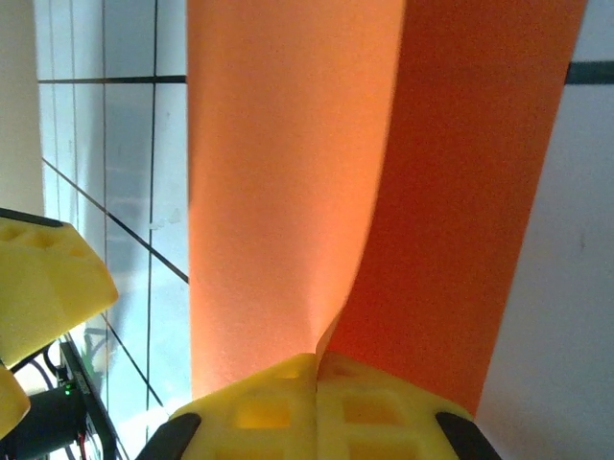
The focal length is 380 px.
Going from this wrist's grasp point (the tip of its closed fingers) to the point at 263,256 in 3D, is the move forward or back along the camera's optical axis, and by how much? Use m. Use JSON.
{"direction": "forward", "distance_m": 0.054}

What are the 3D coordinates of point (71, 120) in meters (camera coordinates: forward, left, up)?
(0.369, 0.231, 0.112)

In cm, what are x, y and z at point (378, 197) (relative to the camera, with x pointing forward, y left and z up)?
(10.3, -2.0, 1.0)

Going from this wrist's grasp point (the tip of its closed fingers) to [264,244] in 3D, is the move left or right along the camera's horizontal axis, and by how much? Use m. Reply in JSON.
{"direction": "left", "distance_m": 0.018}

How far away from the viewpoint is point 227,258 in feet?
0.544

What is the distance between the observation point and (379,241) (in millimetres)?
104

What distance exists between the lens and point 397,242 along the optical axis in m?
0.100

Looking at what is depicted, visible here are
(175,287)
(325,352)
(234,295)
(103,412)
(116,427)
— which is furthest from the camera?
(103,412)

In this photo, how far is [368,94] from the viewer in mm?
103

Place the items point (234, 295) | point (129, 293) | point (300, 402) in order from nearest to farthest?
point (300, 402)
point (234, 295)
point (129, 293)

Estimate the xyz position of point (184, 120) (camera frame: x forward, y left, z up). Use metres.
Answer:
(0.186, 0.060, 0.056)

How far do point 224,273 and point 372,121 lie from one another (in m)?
0.098

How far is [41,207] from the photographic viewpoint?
1.951 ft

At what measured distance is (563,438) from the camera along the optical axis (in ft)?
0.246

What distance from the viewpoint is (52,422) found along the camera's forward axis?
377 mm

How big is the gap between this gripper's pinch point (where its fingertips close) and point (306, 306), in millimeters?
40

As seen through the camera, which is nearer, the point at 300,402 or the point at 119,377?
the point at 300,402

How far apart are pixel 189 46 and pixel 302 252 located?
116 mm

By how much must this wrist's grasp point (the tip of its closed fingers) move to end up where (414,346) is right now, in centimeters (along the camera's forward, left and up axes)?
(0.5, -2.6, 0.5)

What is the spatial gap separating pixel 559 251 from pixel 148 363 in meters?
0.259

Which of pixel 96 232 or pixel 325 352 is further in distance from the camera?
pixel 96 232

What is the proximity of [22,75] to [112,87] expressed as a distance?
40.2 cm

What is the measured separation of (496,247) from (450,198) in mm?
15

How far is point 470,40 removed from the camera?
3.20 inches

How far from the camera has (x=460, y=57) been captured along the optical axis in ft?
0.274

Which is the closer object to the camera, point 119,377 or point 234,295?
point 234,295

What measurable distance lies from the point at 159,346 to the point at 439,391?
7.68 inches
